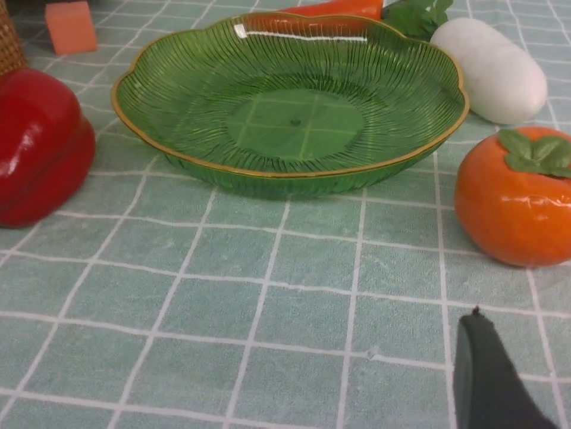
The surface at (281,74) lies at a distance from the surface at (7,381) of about 32.0 cm.
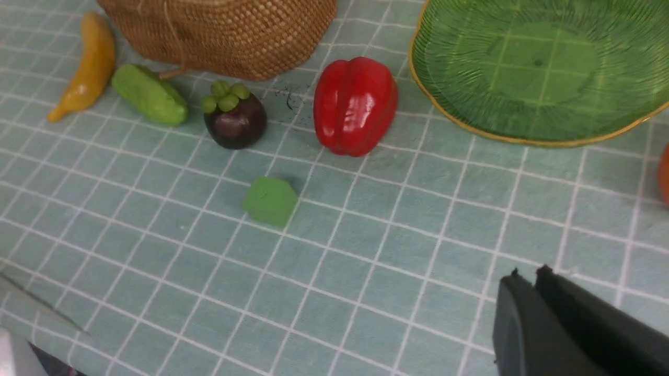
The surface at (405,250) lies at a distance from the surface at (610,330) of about 33.7 cm.
